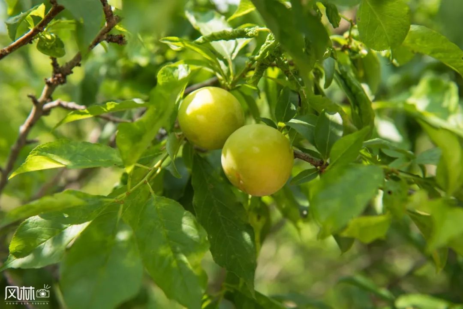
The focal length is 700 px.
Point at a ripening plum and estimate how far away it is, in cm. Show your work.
Pixel: (258, 159)
Edge pixels: (230, 135), (284, 183)
Span in the image = √((284 − 230)² + (183 − 135)²) = 72 px
Real span ≈ 3.2 cm
Distance = focal length × real span / span in the image = 700 × 3.2 / 72 = 31.1 cm
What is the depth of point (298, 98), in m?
0.339
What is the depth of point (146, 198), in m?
0.309
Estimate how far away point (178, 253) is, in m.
0.288
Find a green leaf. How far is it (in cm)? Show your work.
Pixel: (224, 222)
Edge pixels: (194, 156), (253, 289)
Span in the image = √((253 − 194)² + (289 − 156)²) = 145 px
Real span ≈ 7.0 cm
Distance = focal length × real span / span in the image = 700 × 7.0 / 145 = 33.8 cm
